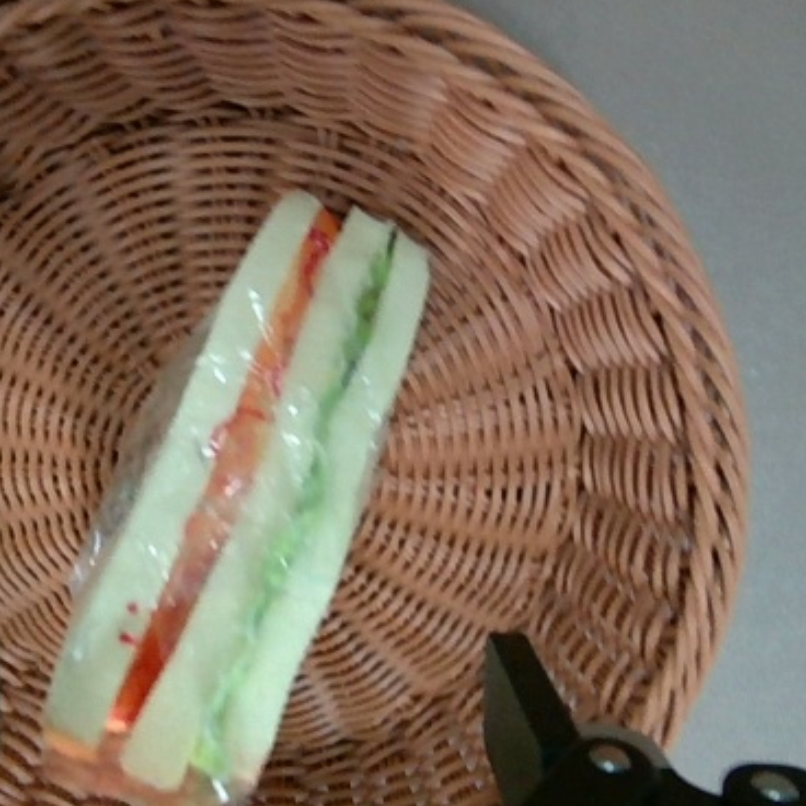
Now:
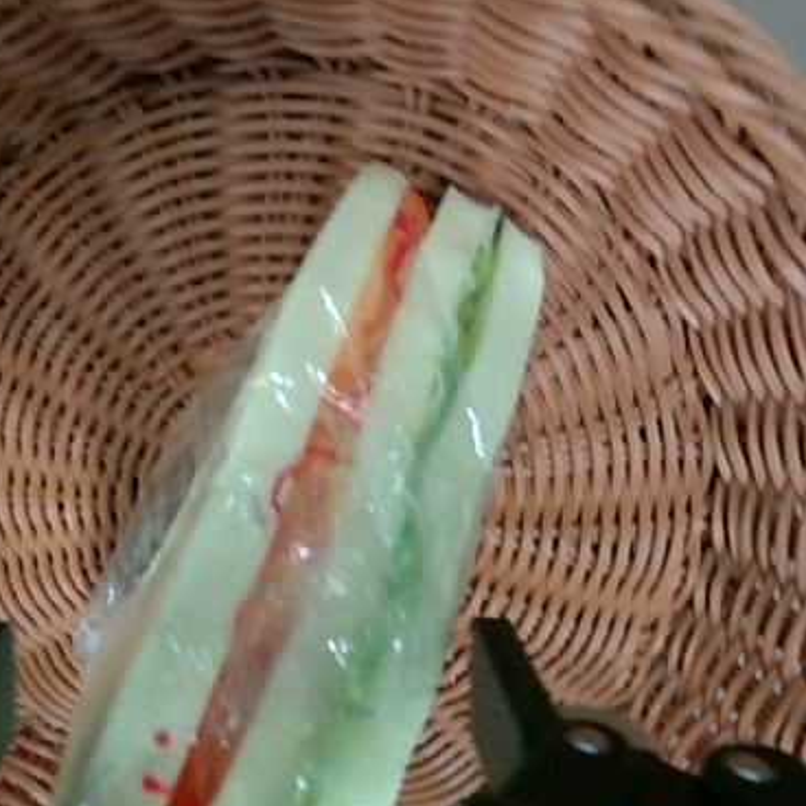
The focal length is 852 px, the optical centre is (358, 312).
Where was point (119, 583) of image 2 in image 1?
[102, 534]
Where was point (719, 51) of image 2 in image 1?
[538, 101]
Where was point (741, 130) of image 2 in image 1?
[560, 160]
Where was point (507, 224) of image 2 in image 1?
[400, 235]
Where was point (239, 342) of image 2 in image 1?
[194, 336]
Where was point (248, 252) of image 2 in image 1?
[199, 264]
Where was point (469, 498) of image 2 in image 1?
[364, 443]
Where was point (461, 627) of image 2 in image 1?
[385, 563]
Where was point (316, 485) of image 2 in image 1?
[245, 434]
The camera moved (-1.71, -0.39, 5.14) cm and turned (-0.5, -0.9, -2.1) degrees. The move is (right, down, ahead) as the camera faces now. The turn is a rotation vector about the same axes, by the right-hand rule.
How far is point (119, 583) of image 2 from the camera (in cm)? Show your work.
Match in image 1: (102, 534)
Lens distortion: small
Corrected for the turn = (102, 534) rotated by (0.5, 0.9, 2.1) degrees = (109, 516)
Shift in y = 516 − 583 = -67 px
Pixels from centre = 516 − 312 = 204 px
Depth = (focal length × move down − pixels from centre × move ahead) / shift = (852 × (-0.39) − 204 × 5.14) / (-67) = (-332.28 − 1048.56) / (-67) = -1380.84 / (-67) = 20.6 cm
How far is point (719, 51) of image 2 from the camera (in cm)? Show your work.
Match in image 1: (538, 101)
Lens distortion: small
Corrected for the turn = (538, 101) rotated by (0.5, 0.9, 2.1) degrees = (560, 99)
Shift in x = 560 − 719 = -159 px
Pixels from centre = 560 − 358 = 202 px
Depth = (focal length × move right − pixels from centre × move ahead) / shift = (852 × (-1.71) − 202 × 5.14) / (-159) = (-1456.92 − 1038.28) / (-159) = -2495.2 / (-159) = 15.7 cm
